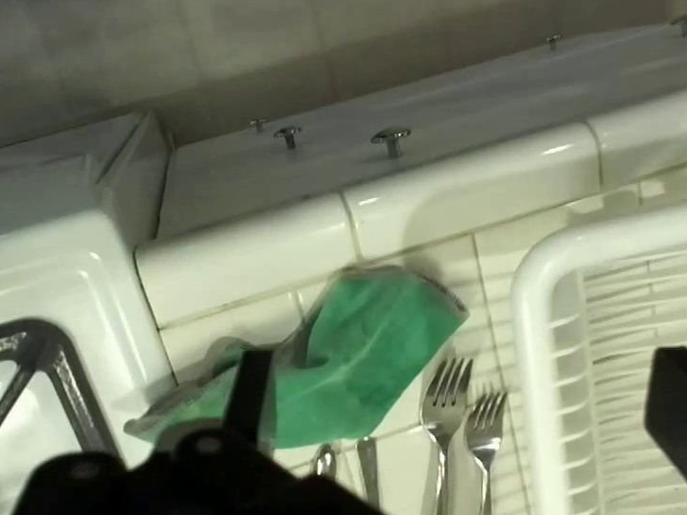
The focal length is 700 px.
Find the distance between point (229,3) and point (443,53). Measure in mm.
The distance from point (229,3) to point (443,53) is 418 mm.
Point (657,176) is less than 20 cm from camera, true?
No.
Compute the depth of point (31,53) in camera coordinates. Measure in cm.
Point (31,53) lies at roughly 124.5 cm from the camera.
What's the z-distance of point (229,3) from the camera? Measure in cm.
Point (229,3) appears at a camera distance of 128.3 cm.
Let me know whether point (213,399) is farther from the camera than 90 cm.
No.
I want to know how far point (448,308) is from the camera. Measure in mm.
Measured from the camera, point (448,308) is 414 mm away.
